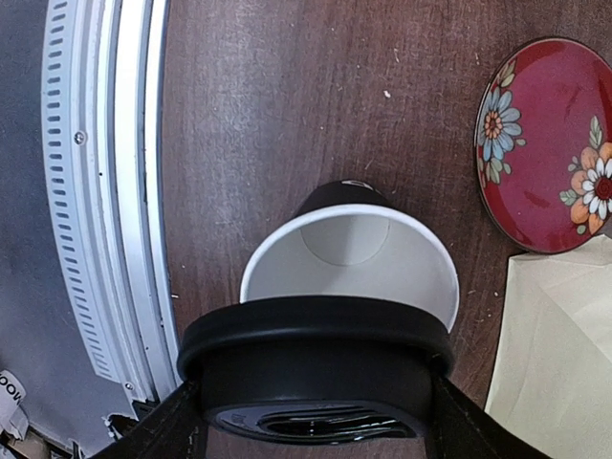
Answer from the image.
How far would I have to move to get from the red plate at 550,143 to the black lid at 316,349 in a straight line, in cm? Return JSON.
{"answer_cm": 22.4}

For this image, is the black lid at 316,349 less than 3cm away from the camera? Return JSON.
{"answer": false}

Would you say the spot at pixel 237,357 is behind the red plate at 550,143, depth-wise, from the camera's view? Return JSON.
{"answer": false}

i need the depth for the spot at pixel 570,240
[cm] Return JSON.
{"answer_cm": 19.7}

